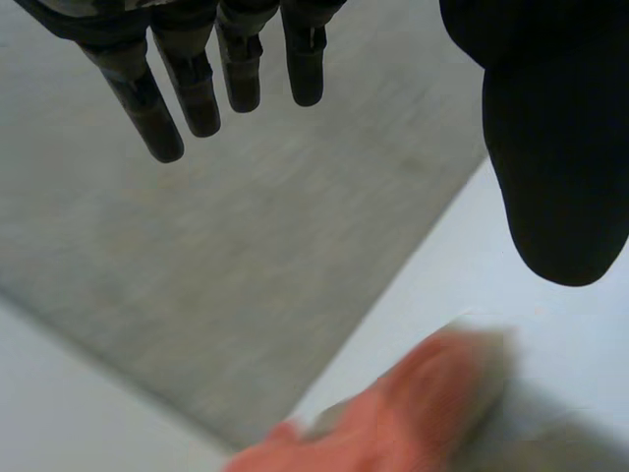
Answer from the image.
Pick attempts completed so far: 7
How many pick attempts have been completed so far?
So far, 7 pick attempts have been completed.
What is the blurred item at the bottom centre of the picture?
An orange-red, cloth-like item
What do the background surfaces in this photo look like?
There is a plain grey area bordered by smooth white surfaces.
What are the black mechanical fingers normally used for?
They are normally used for grasping and handling objects.
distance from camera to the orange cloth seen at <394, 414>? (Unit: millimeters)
About 255 mm.
